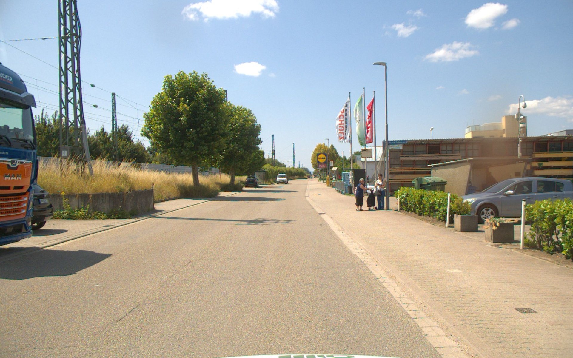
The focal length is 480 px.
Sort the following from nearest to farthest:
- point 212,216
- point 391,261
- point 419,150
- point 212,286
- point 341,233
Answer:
point 212,286 < point 391,261 < point 341,233 < point 212,216 < point 419,150

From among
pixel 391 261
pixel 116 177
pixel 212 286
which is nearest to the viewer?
pixel 212 286

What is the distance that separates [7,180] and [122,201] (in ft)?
29.3

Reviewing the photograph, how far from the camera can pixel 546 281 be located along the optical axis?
6975 millimetres

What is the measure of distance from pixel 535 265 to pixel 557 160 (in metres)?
49.1

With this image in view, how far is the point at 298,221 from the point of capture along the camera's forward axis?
17.2 meters

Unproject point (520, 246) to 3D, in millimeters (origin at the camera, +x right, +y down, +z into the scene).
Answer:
(4946, 1448, 10409)

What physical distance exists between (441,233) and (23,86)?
10.6 m

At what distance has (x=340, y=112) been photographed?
40.3 metres

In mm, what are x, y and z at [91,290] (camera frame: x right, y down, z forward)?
(-2745, 1503, 6622)

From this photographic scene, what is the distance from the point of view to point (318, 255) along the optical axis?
31.5 feet

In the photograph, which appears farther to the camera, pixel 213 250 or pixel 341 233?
pixel 341 233

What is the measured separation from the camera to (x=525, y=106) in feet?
80.0

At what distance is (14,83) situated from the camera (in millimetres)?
9750

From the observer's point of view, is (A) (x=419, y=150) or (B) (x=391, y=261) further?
(A) (x=419, y=150)

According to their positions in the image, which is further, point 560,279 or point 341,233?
point 341,233

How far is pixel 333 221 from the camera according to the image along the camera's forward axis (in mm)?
17212

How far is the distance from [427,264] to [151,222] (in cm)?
1127

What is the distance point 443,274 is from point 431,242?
364cm

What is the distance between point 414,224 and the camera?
50.6ft

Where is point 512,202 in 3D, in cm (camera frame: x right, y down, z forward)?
(719, 81, 1563)

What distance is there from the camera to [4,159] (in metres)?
8.97

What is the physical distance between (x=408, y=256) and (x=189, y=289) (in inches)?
176
